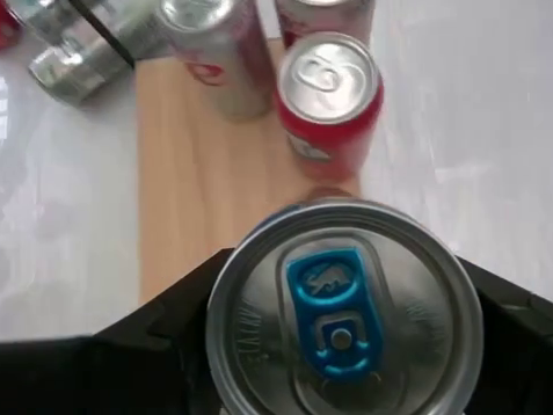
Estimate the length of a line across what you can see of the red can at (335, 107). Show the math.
Real size ≈ 5.6 cm
Endpoints: (277, 107), (380, 107)
Size in the image = 380 - 277 = 103 px
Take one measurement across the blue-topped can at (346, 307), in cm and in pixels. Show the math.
Real size ≈ 5.1 cm
Endpoints: (209, 307), (479, 307)
Size in the image = 479 - 209 = 270 px
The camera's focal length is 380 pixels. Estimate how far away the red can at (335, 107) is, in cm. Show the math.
Depth = focal length · real size / size in the image = 380 · 5.6 / 103 = 20.7 cm
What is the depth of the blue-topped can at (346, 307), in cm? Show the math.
Depth = focal length · real size / size in the image = 380 · 5.1 / 270 = 7.2 cm
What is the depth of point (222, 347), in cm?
7.1
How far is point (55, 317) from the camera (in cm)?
36.9
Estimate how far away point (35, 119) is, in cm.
40.9
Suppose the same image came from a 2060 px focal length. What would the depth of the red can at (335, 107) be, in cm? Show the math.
Depth = focal length · real size / size in the image = 2060 · 5.6 / 103 = 112.0 cm
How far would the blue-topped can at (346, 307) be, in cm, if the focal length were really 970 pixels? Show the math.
Depth = focal length · real size / size in the image = 970 · 5.1 / 270 = 18.3 cm
